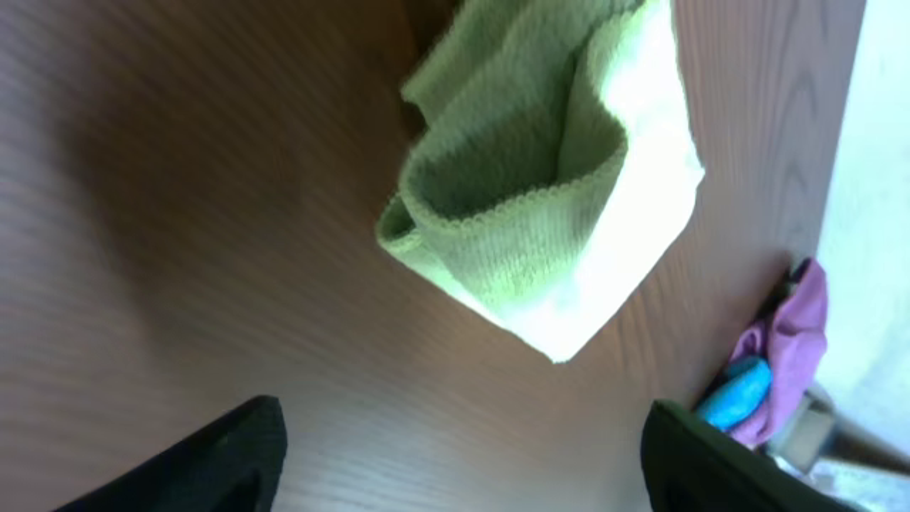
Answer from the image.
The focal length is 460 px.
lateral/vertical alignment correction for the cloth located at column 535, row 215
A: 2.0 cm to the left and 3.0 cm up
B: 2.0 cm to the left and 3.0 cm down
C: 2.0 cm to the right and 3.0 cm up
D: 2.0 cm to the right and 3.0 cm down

C

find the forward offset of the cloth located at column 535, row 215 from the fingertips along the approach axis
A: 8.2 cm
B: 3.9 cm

B

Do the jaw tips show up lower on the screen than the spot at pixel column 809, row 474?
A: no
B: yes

A

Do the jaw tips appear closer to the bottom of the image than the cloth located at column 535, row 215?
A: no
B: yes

B

